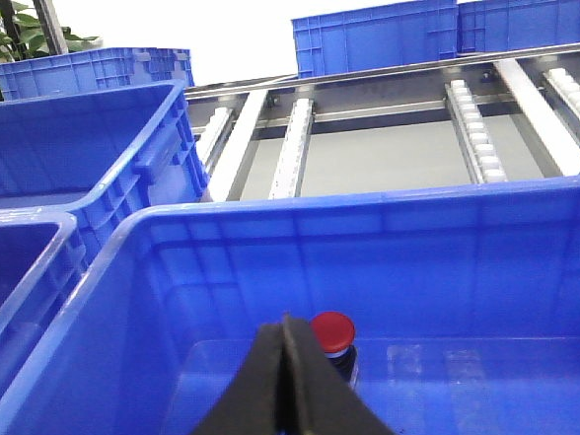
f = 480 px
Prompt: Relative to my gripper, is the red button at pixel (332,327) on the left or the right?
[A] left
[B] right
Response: B

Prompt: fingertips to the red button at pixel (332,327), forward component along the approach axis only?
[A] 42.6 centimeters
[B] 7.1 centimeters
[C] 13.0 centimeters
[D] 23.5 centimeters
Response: D

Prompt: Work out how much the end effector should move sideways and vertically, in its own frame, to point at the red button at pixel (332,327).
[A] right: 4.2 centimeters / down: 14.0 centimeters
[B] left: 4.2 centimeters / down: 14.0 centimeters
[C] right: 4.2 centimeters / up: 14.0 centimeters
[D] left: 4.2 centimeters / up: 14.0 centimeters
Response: A

